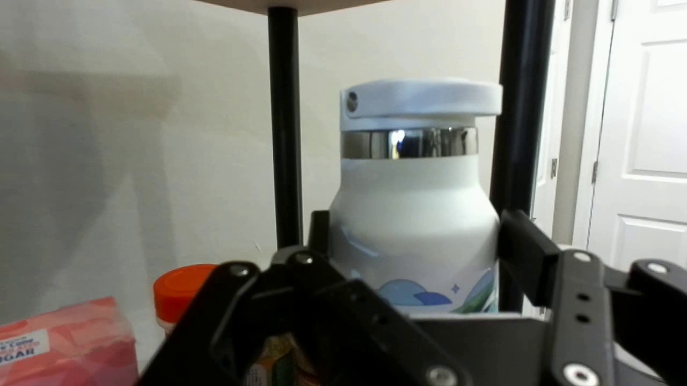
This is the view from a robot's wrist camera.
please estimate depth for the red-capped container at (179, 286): Approx. 257 millimetres.
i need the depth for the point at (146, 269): Approx. 457 millimetres.
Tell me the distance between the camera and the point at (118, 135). Approx. 419 millimetres.
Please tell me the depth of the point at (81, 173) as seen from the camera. Approx. 397 millimetres.
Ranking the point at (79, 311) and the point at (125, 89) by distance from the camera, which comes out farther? The point at (125, 89).
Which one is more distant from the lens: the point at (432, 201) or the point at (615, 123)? The point at (615, 123).
